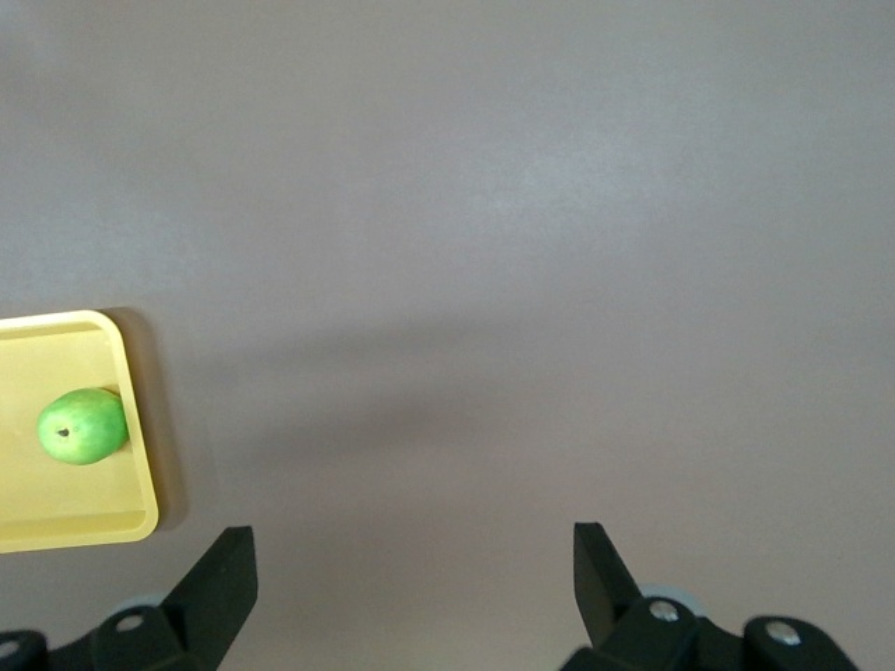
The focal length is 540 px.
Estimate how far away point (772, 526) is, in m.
0.590
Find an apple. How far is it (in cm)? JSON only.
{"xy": [84, 427], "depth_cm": 54.5}
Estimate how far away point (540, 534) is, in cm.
60.7
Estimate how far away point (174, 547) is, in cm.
63.7
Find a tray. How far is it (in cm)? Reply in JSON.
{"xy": [69, 516], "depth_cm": 63.5}
